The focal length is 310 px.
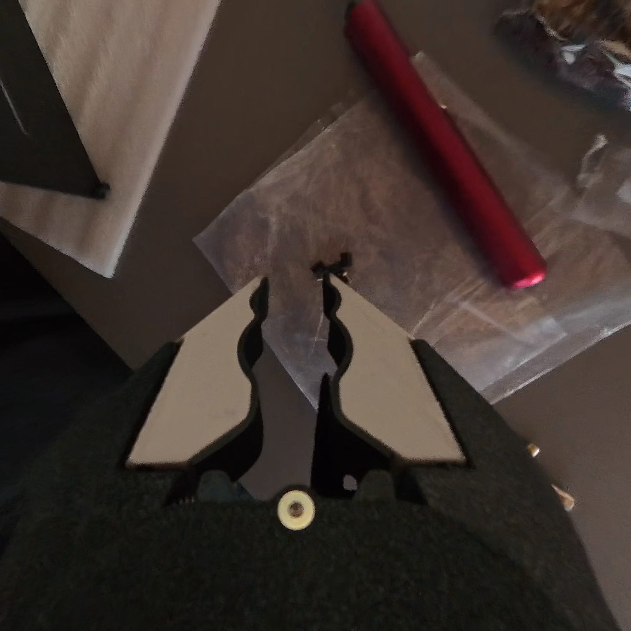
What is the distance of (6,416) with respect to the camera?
19.1 centimetres

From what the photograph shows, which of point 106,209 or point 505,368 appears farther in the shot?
point 106,209

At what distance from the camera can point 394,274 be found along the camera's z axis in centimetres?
17.9

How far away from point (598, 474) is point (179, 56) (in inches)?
13.14

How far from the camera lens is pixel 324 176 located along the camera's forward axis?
0.585 ft

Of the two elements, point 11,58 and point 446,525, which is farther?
point 11,58

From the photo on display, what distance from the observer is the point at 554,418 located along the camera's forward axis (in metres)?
0.174

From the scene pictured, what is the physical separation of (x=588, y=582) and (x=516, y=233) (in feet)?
0.465

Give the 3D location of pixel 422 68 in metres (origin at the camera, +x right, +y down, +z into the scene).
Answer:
(0.057, -0.133, 0.168)

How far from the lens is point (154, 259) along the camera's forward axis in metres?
0.202

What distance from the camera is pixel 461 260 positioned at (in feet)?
0.568

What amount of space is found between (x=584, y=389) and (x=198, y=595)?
0.657ft

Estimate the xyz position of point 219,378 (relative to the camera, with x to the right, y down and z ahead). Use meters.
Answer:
(-0.025, 0.016, 0.080)

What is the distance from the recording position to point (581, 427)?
172mm

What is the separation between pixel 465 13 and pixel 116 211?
0.230 metres

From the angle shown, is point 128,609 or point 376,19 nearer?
point 128,609

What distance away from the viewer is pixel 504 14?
15.3 cm

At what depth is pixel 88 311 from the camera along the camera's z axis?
0.214 metres

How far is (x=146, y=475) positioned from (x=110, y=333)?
0.623 ft

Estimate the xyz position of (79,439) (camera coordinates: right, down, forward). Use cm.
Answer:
(-5.0, 2.6, 6.5)

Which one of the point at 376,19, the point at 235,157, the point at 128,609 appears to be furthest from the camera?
the point at 235,157

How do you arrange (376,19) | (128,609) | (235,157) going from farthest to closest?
(235,157) > (376,19) > (128,609)

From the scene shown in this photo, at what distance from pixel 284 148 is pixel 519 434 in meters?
0.208
